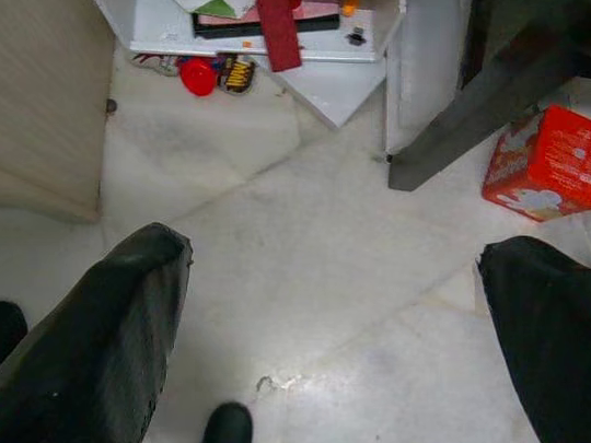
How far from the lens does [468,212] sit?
707 mm

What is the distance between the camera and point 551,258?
0.271 feet

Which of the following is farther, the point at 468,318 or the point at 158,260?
the point at 468,318

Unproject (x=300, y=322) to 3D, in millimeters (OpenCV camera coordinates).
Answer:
(7, 150, 663)

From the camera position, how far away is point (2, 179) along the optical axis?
1.436 ft

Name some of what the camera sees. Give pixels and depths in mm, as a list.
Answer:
- red ball [198,74]: 664 mm

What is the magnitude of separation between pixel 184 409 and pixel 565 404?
0.639 meters

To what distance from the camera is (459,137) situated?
465 mm

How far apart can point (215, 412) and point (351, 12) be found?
606 mm

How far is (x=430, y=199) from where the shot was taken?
703mm

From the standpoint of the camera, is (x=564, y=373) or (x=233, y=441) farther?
(x=233, y=441)

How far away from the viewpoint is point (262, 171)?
682 mm

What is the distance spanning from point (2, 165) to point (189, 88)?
0.306m

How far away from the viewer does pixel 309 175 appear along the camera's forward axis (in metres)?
0.687

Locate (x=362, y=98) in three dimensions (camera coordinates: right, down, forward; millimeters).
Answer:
(104, -189, 690)

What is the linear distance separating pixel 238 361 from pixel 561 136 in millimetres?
550

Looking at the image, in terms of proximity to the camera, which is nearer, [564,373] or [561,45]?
[564,373]

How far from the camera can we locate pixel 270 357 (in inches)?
25.67
